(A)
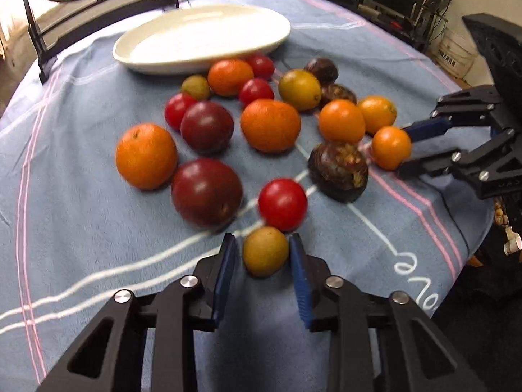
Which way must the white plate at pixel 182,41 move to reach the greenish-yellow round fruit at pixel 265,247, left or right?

Right.

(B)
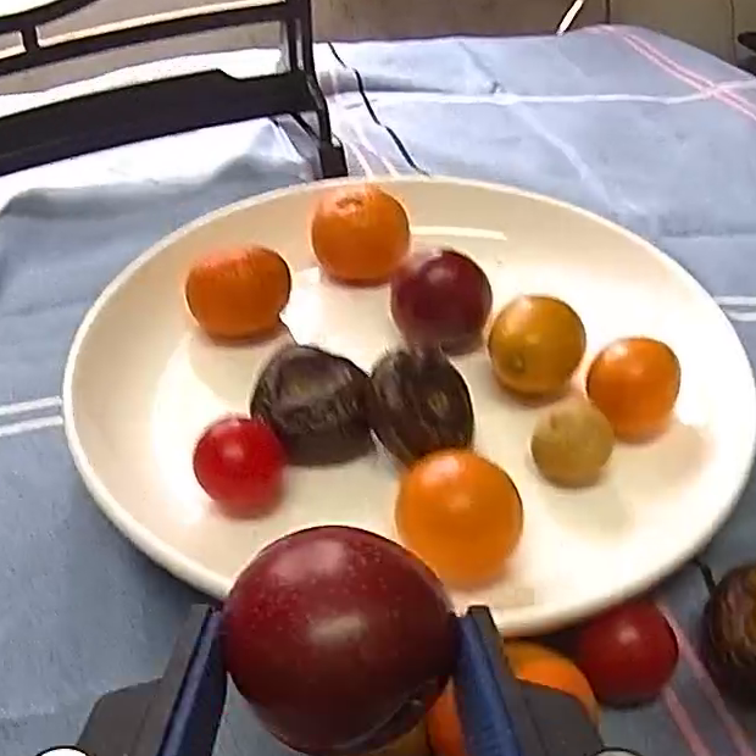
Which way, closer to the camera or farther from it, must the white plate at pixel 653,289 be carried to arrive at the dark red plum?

Closer.

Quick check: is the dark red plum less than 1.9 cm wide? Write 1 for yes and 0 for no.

0

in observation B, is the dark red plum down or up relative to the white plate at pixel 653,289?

Down.

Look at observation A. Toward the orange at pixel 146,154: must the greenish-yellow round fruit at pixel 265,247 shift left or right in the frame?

Left.

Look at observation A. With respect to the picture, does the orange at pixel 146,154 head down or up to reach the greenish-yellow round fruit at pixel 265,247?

Down.

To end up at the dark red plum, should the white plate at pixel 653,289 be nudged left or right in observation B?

Left.

